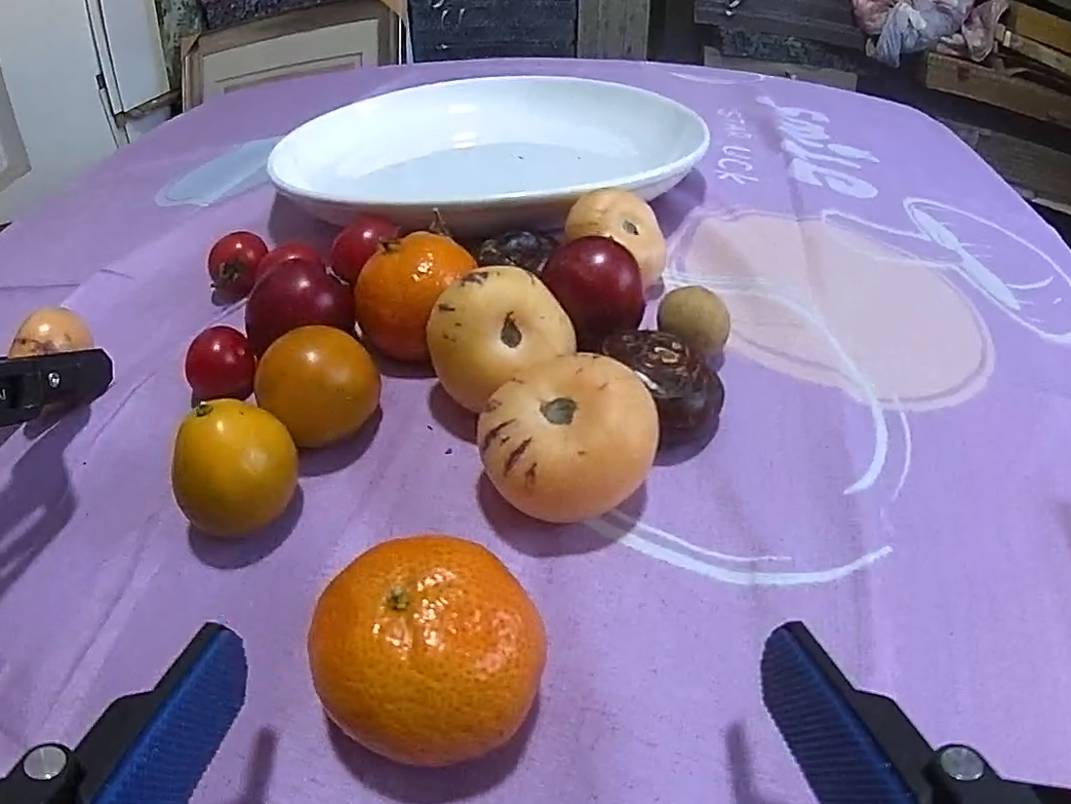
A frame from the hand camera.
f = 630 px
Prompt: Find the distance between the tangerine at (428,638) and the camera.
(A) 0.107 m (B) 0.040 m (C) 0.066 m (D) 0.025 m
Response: A

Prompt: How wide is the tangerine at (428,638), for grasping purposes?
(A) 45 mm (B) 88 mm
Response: A

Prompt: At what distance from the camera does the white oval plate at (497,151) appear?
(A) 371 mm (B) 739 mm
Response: A

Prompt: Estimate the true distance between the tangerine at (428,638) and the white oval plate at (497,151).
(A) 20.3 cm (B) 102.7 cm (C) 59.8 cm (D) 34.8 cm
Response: D

